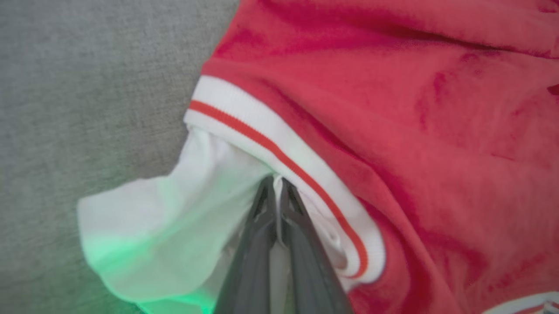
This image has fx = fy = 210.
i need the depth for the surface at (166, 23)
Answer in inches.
That's 4.4 inches.
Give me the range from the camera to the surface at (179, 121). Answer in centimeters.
It's 10.2 centimeters away.
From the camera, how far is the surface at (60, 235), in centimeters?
About 8.5 centimeters from the camera.
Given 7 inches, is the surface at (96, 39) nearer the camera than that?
Yep
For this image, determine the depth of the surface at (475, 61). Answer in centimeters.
The depth is 14.6 centimeters.
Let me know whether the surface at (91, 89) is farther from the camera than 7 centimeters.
Yep
